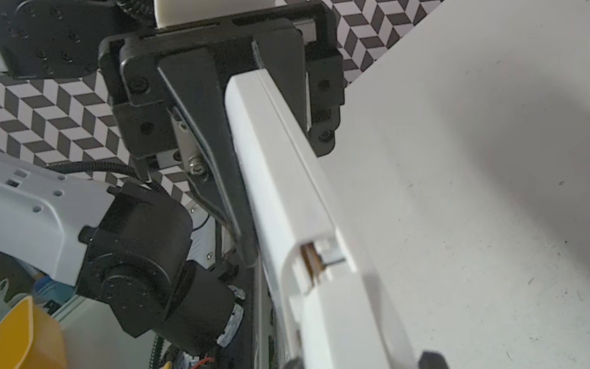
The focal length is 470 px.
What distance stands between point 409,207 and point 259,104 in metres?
0.260

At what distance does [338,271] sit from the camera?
0.093 metres

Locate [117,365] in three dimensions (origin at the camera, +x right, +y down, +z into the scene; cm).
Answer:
(-19.3, 18.6, 58.1)

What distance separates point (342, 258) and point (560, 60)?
339mm

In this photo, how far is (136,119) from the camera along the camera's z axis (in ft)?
0.685

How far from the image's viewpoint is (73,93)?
674 mm

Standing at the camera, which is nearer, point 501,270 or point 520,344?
point 520,344

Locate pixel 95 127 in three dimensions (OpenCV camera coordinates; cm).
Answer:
(-27.6, -7.9, 70.0)

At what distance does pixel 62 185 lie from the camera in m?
0.391

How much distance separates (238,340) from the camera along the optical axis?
0.418 m

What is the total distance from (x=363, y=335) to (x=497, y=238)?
24.4 centimetres

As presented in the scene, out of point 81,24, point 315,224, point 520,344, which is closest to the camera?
point 315,224

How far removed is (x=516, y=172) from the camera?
12.26 inches

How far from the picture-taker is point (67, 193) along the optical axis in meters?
0.388

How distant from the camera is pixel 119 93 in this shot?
0.681 ft

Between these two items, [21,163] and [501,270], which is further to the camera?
[21,163]

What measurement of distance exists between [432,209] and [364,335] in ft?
0.942

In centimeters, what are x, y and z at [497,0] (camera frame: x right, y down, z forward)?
(22.6, -19.0, 47.1)

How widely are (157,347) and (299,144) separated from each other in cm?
44.2

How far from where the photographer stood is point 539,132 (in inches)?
12.49

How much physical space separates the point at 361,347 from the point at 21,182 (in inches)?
14.64

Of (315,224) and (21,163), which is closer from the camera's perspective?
(315,224)

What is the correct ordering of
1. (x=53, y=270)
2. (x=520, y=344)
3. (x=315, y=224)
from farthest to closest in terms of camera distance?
(x=53, y=270)
(x=520, y=344)
(x=315, y=224)
